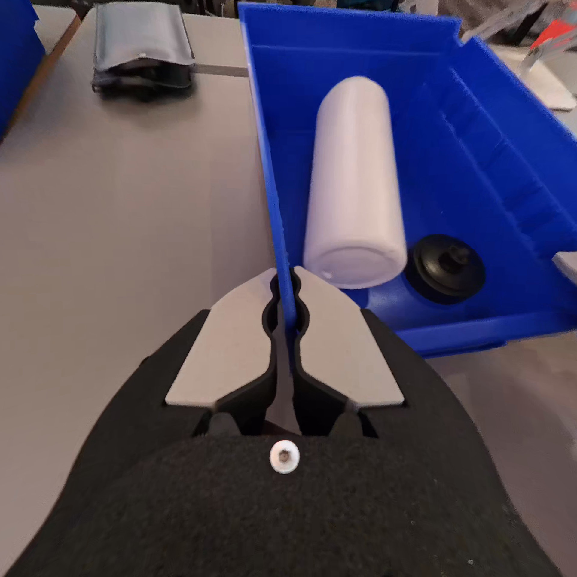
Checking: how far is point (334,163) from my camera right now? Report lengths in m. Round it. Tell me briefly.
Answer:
Somewhere near 0.18 metres.
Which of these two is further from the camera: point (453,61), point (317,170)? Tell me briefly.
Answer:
Looks like point (453,61).
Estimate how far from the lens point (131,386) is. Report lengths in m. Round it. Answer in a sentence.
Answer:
Its depth is about 0.07 metres.
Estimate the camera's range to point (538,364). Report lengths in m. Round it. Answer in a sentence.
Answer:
I'd say 0.20 metres.
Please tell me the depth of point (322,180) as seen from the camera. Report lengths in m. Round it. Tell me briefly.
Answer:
0.18 metres or so.
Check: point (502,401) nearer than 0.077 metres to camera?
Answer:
no
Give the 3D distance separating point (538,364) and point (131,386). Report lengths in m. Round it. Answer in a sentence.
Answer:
It's about 0.29 metres.
